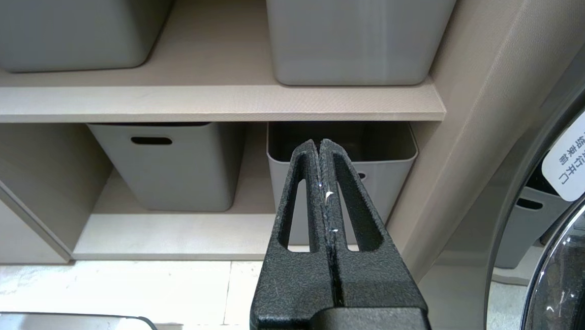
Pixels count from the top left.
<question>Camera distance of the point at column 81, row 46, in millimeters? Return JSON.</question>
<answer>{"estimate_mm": 484}</answer>
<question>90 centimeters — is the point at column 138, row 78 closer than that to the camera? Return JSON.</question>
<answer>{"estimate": true}</answer>
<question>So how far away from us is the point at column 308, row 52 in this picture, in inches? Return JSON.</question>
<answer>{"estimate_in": 17.5}</answer>
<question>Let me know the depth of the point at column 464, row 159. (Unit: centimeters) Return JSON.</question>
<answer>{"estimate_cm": 45.0}</answer>
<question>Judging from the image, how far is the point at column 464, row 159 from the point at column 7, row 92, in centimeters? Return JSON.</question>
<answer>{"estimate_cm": 66.4}</answer>
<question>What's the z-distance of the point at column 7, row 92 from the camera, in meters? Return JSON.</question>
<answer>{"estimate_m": 0.484}</answer>
